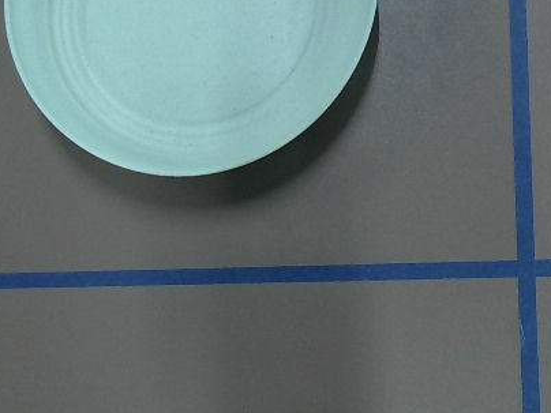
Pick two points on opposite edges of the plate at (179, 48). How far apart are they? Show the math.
True size ≈ 21.5 cm
Edge pixels: (11, 50), (363, 50)
Size in the image = 363 - 11 = 352 px
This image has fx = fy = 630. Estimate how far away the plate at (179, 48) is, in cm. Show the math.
Depth = focal length × true size / size in the image = 630 × 21.5 / 352 = 38.5 cm
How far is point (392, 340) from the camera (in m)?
0.38
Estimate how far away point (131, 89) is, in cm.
39.9
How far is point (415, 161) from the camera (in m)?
0.39
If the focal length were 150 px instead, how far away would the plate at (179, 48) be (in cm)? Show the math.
Depth = focal length × true size / size in the image = 150 × 21.5 / 352 = 9.2 cm
